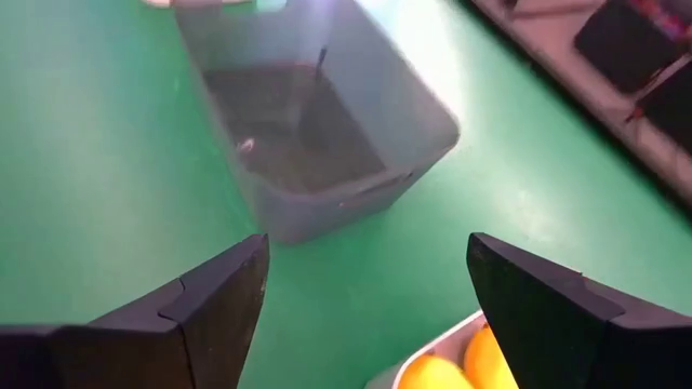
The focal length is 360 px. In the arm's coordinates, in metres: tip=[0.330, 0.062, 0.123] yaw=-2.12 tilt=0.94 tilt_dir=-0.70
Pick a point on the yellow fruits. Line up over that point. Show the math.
Yellow fruits: at (454, 369)
Spot straight below the gripper: (317, 335)
Gap right in the picture ≈ 0.065 m
Gap up in the picture ≈ -0.022 m
Picture right, in the arm's axes = (cos(yaw), sin(yaw)) = (cos(-2.12), sin(-2.12)) = (-0.522, -0.853)
Picture up, in the arm's axes = (-sin(yaw), cos(yaw)) = (0.853, -0.522)
Move = gap right · picture right + gap up · picture up = 0.065 · (-0.522, -0.853) + (-0.022) · (0.853, -0.522) = (-0.053, -0.044) m
New position = tip + move = (0.330, 0.062) + (-0.053, -0.044) = (0.277, 0.018) m
Length of the move = √((-0.053)² + (-0.044)²) = 0.069 m
Lined up before the move (within 0.02 m)? 0.069 ≥ 0.02, so no
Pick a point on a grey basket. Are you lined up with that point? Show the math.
Grey basket: at (315, 130)
Spot straight below the gripper: (317, 335)
Gap right in the picture ≈ -0.011 m
Gap up in the picture ≈ 0.167 m
Picture right, in the arm's axes = (cos(yaw), sin(yaw)) = (cos(-2.12), sin(-2.12)) = (-0.522, -0.853)
Picture up, in the arm's axes = (-sin(yaw), cos(yaw)) = (0.853, -0.522)
Move = gap right · picture right + gap up · picture up = -0.011 · (-0.522, -0.853) + 0.167 · (0.853, -0.522) = (0.148, -0.078) m
New position = tip + move = (0.330, 0.062) + (0.148, -0.078) = (0.478, -0.016) m
Length of the move = √(0.148² + (-0.078)²) = 0.167 m
Lined up (within 0.02 m)? 0.167 ≥ 0.02, so no
